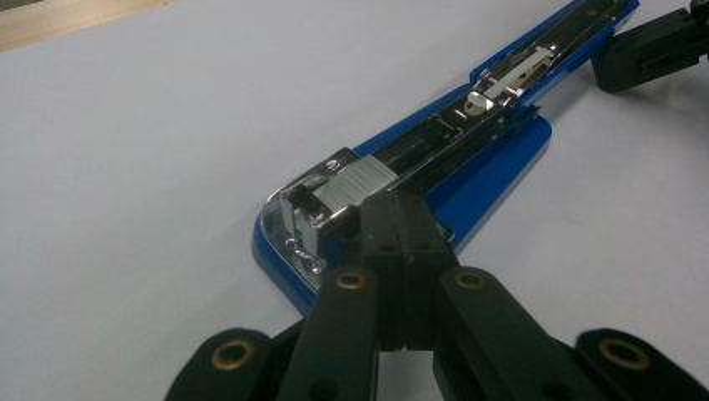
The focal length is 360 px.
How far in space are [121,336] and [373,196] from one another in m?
0.088

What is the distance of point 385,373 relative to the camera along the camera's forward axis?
107mm

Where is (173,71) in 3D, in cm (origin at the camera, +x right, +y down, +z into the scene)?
(-9.4, -6.7, 18.7)

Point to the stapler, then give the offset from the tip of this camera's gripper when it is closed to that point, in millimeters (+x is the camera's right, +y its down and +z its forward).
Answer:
(469,159), offset (31, -22, 17)

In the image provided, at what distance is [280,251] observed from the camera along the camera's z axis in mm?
111

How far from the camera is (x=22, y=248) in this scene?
124mm

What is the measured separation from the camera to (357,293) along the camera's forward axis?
6.6 centimetres

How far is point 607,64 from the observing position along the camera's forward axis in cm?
18.5

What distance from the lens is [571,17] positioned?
0.169m

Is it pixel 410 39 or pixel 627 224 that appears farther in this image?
pixel 410 39

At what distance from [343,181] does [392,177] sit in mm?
13

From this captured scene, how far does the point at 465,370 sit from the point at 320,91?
15.2cm

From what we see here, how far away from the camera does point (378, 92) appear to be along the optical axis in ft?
0.610

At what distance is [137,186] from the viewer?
14.3 cm

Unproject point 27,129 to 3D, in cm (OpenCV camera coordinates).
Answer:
(-14.3, -3.1, 15.7)

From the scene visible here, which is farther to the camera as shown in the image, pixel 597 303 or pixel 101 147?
pixel 101 147

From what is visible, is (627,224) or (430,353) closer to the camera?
(430,353)

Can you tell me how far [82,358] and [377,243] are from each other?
9.6 cm
